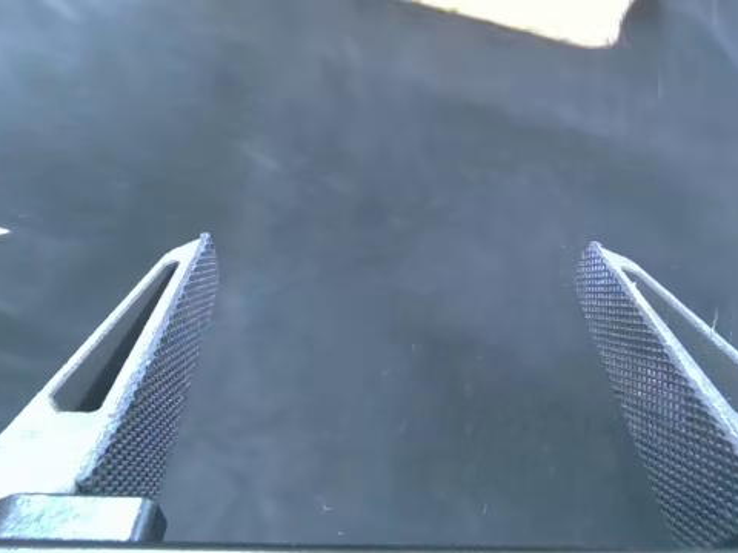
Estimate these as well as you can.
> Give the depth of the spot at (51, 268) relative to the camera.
Approximately 25.4 cm.
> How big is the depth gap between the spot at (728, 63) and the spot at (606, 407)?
Approximately 13.1 cm.
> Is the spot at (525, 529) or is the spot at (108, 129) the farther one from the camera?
The spot at (108, 129).
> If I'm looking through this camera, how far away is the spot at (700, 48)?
Approximately 39.2 cm.
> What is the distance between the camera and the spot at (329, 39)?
Approximately 35.1 cm.
